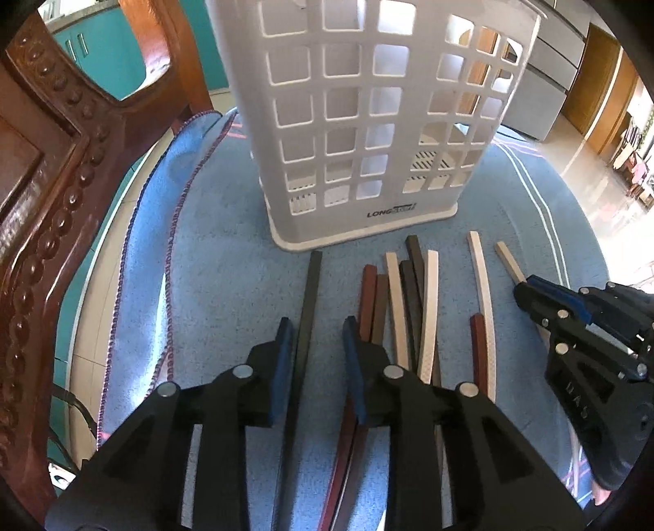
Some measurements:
More than 300 millimetres between the camera and point (x=191, y=87)? Yes or no?
Answer: No
Can you tell how far point (x=470, y=100) is from the camera?
Answer: Around 80 millimetres
Depth reading at point (x=155, y=335)?
Answer: Around 117 millimetres
which of point (x=456, y=367) and point (x=335, y=78) does the camera see from farther away
Answer: Point (x=456, y=367)
Compute the depth of point (x=462, y=355) in camera coordinates.
Answer: Around 116 millimetres
